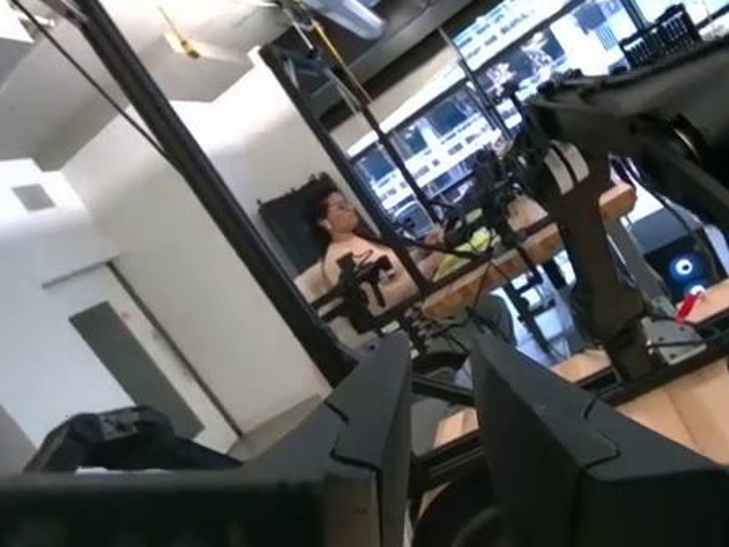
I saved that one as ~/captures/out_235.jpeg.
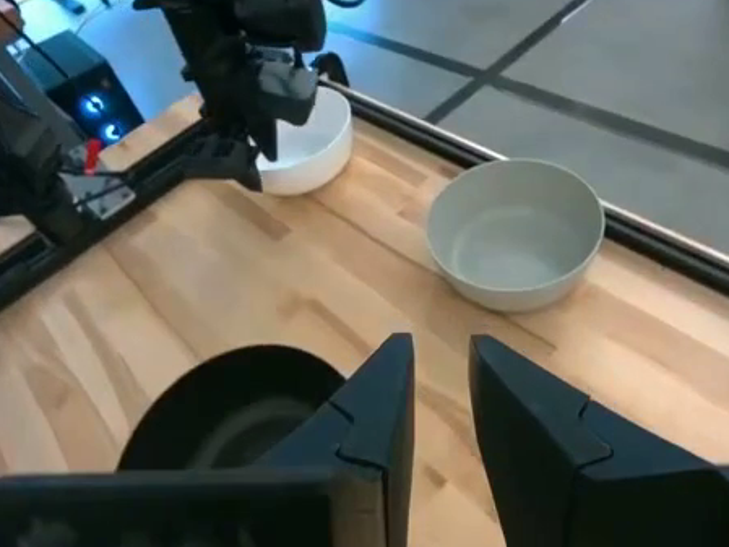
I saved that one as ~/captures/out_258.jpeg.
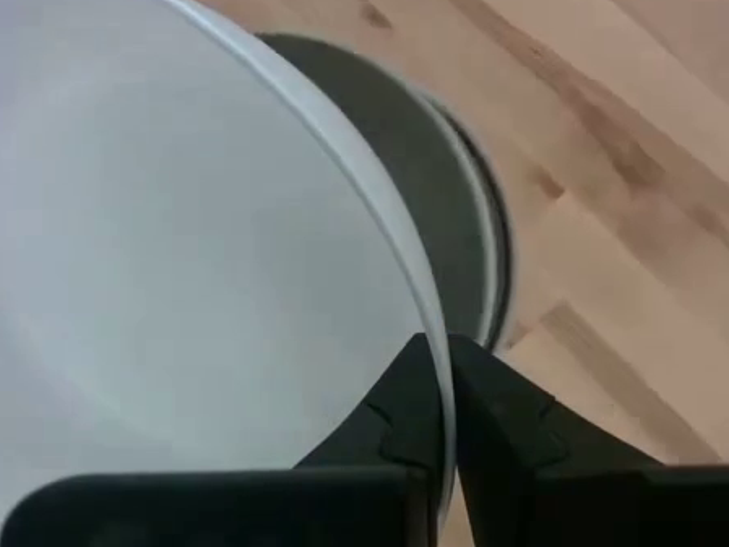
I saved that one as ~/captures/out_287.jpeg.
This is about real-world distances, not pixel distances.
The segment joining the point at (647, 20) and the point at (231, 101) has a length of 0.25 m.
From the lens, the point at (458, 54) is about 0.30 m away.
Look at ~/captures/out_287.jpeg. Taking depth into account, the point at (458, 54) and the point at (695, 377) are 0.22 m apart.
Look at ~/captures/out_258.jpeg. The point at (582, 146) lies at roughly 1.76 m from the camera.
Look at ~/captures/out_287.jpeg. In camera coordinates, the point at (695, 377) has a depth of 0.27 m.
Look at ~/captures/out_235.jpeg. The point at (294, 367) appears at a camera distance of 4.43 m.
